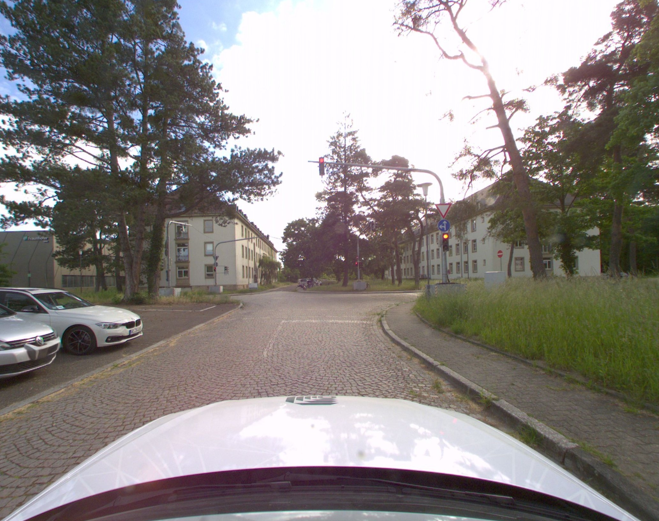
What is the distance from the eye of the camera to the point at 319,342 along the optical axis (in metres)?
7.38

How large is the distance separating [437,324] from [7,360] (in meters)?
9.08

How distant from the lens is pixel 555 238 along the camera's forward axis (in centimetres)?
2553

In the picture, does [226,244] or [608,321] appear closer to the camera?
[608,321]

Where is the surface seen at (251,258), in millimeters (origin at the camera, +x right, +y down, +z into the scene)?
(-15595, -307, 60333)

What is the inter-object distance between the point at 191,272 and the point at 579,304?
1909 inches

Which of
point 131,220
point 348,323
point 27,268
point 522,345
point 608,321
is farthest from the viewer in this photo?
point 27,268

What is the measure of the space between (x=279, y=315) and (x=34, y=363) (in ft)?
29.4

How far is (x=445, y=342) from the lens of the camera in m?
7.02

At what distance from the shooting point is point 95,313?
6.68 meters

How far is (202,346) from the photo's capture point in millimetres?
7080

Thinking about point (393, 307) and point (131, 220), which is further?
point (131, 220)

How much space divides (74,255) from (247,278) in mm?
25801

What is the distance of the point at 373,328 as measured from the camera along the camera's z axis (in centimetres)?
996

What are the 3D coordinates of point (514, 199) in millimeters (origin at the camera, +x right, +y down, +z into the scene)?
(9632, -3123, 17272)

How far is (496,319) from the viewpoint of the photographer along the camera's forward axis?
692 cm

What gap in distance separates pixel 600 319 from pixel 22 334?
8.71 meters

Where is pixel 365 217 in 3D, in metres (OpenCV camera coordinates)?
(4.19, -5.05, 38.12)

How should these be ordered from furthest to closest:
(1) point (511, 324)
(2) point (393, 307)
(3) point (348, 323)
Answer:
1. (2) point (393, 307)
2. (3) point (348, 323)
3. (1) point (511, 324)

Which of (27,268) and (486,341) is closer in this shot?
(486,341)

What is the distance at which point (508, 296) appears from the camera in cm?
677

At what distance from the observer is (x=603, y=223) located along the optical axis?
2451 cm

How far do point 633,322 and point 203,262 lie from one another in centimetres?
4834
